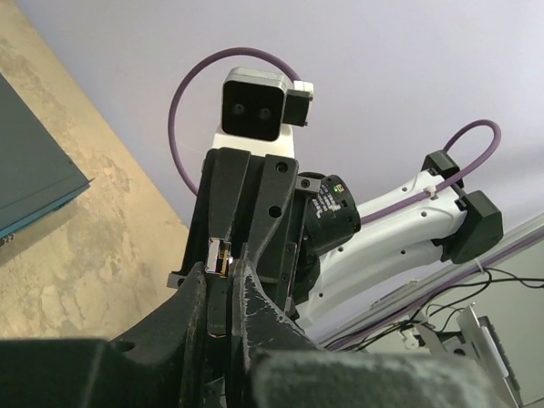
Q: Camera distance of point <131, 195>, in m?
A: 0.631 meters
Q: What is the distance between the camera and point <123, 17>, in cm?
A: 67.7 centimeters
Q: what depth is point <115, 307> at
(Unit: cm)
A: 44.0 centimeters
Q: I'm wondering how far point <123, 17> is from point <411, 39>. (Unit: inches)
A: 19.9 inches
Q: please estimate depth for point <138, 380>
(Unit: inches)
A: 1.7 inches
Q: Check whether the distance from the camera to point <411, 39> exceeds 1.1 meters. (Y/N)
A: N
